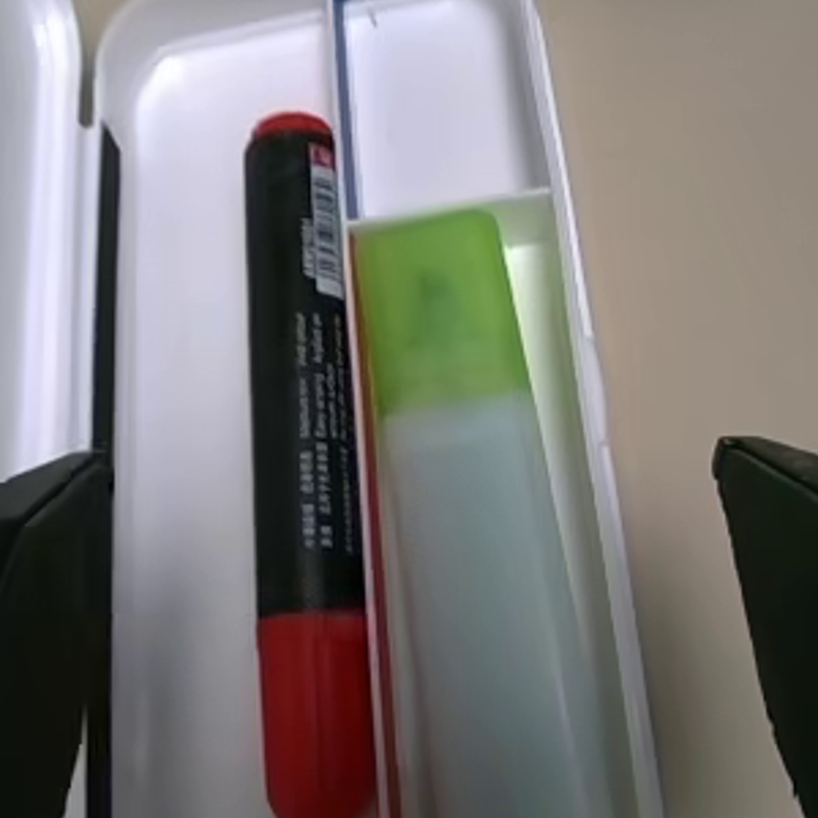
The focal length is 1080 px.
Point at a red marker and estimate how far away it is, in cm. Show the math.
Pixel: (309, 494)
Edges: (255, 478), (356, 473)
Apparent size = sqrt((356 - 255)**2 + (478 - 473)**2) = 101 px
Real size ~ 1.6 cm
Distance = focal length * real size / apparent size = 1080 * 1.6 / 101 = 17.1 cm
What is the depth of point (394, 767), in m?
0.160
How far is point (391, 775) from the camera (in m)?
0.158
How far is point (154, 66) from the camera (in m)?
0.219
